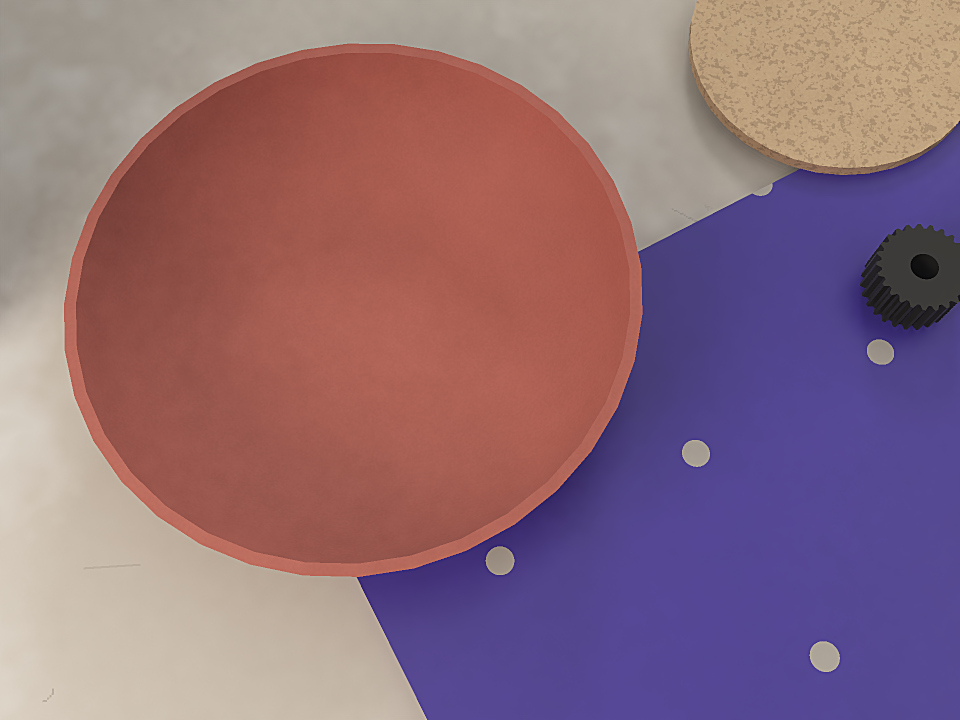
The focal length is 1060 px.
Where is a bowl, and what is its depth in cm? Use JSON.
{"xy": [353, 310], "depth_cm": 29.7}
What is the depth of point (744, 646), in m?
0.267
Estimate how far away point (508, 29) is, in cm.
33.6
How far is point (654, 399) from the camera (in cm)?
29.0
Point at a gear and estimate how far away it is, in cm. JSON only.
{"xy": [913, 277], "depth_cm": 28.5}
